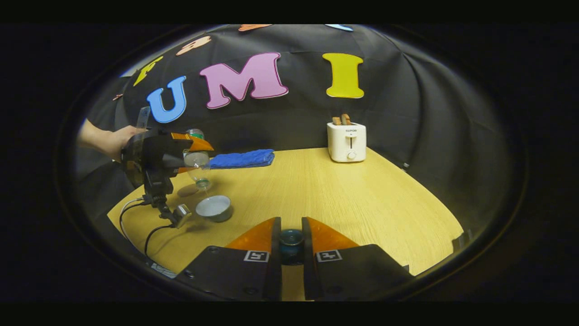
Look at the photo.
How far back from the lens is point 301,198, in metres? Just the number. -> 0.349
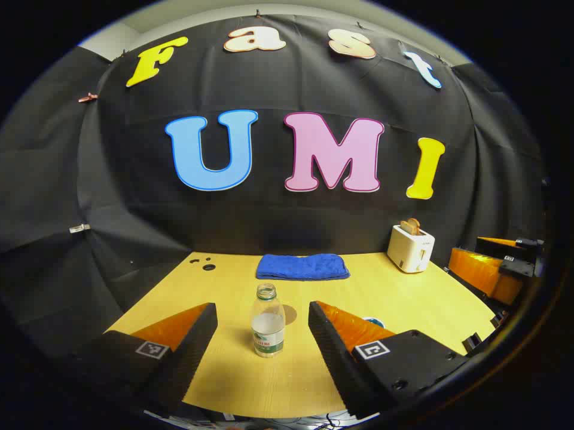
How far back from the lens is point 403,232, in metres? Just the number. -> 0.705
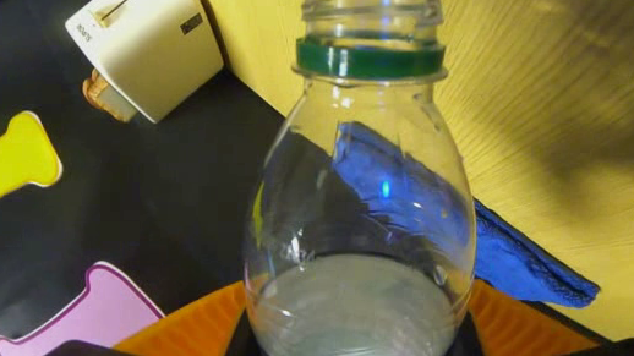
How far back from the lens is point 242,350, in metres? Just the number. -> 0.096
